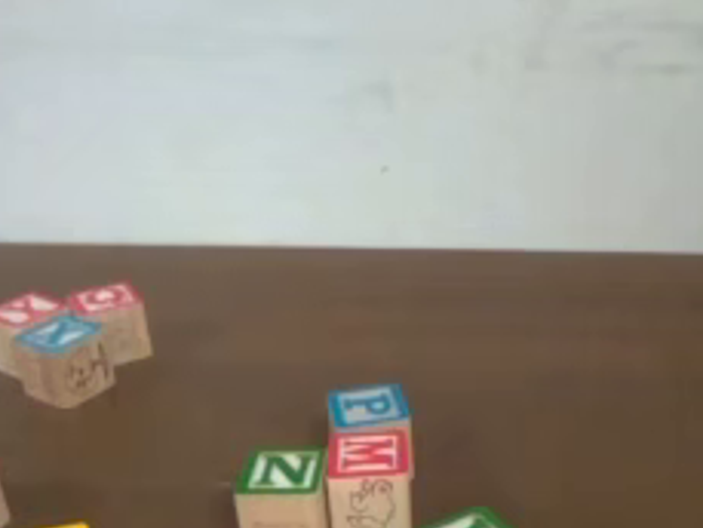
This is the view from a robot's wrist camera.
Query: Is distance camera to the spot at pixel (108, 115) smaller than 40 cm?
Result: no
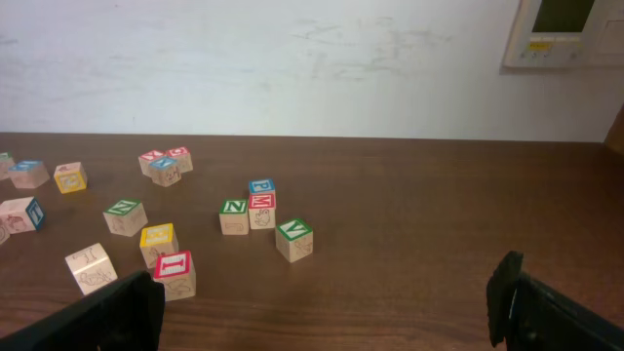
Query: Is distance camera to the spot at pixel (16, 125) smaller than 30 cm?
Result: no
